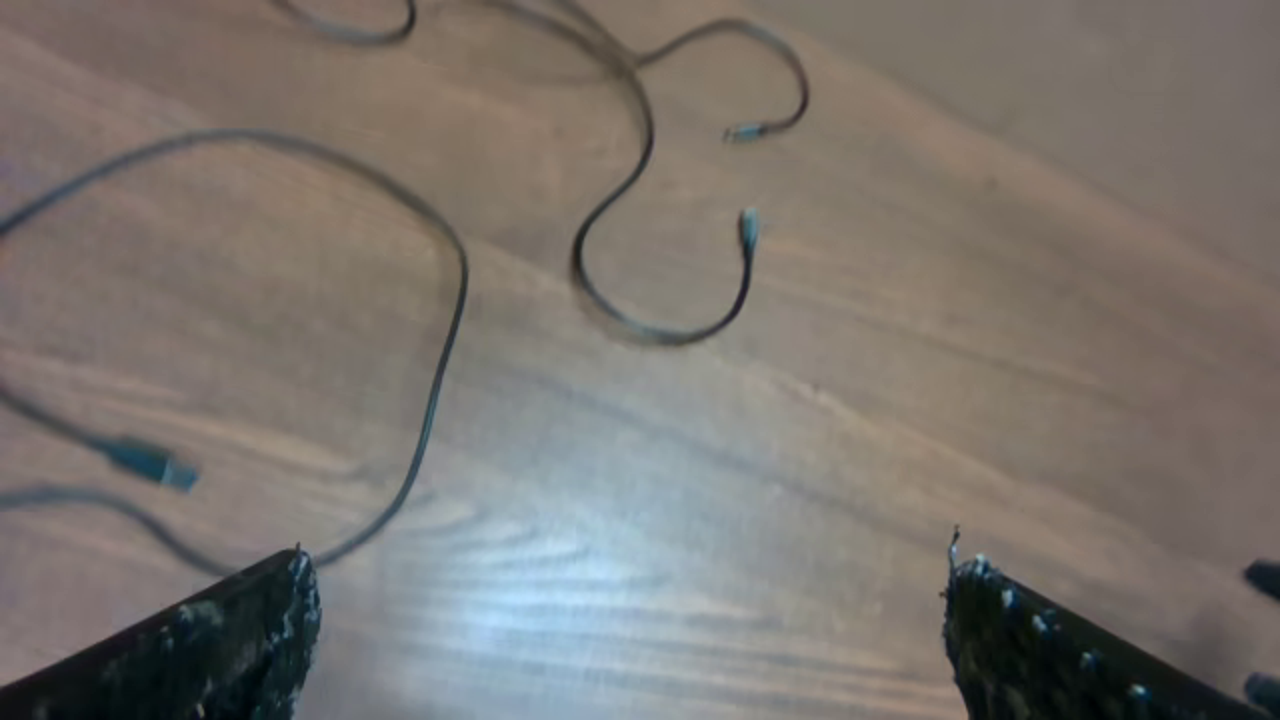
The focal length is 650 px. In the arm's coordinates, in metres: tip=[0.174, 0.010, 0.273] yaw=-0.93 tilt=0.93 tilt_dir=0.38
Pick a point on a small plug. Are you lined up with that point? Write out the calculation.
Small plug: pixel (135, 457)
Spot straight below the gripper: (462, 637)
Error right in the image ~ -0.172 m
Error up in the image ~ 0.081 m
Image right, in the arm's axes = (cos(yaw), sin(yaw)) = (cos(-0.93), sin(-0.93)) = (0.598, -0.802)
Image up, in the arm's axes = (-sin(yaw), cos(yaw)) = (0.802, 0.598)
Move = error right * image right + error up * image up = -0.172 * (0.598, -0.802) + 0.081 * (0.802, 0.598) = (-0.038, 0.186) m
New position = tip + move = (0.174, 0.010) + (-0.038, 0.186) = (0.136, 0.196) m
Length of the move = sqrt((-0.038)**2 + 0.186**2) = 0.190 m
Lined up (within 0.02 m)? 0.190 >= 0.02, so no
